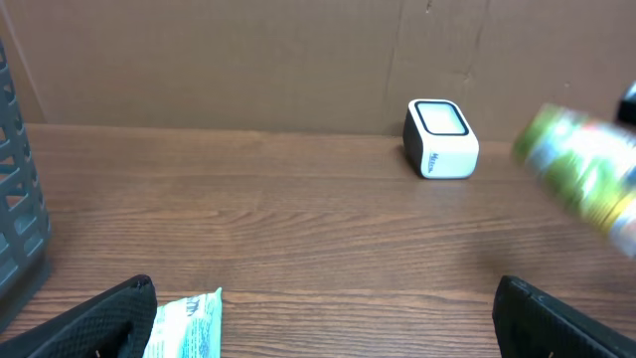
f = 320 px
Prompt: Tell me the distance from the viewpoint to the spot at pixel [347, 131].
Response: 627mm.

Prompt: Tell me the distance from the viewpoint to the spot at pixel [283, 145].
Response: 563mm.

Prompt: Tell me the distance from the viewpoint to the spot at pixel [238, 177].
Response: 463mm.

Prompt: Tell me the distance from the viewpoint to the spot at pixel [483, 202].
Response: 449mm.

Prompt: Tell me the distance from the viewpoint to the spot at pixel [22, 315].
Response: 261mm.

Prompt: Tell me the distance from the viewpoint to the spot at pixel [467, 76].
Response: 578mm.

